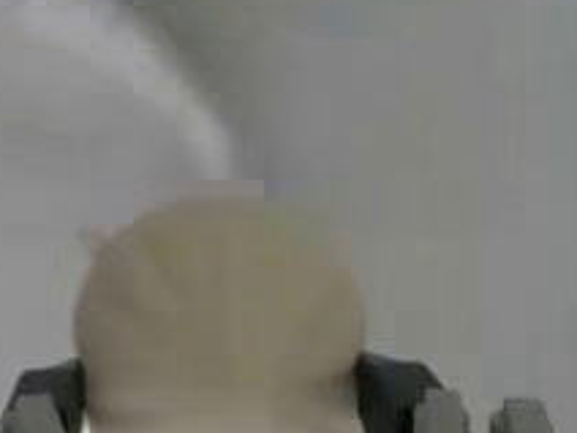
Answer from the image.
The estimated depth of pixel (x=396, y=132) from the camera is 0.493 meters.
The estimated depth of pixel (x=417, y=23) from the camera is 0.494 meters.
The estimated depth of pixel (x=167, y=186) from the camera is 0.419 meters.
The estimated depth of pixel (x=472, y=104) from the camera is 0.513 meters.
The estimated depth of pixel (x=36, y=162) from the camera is 0.399 meters.
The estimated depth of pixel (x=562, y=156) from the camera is 0.522 meters.
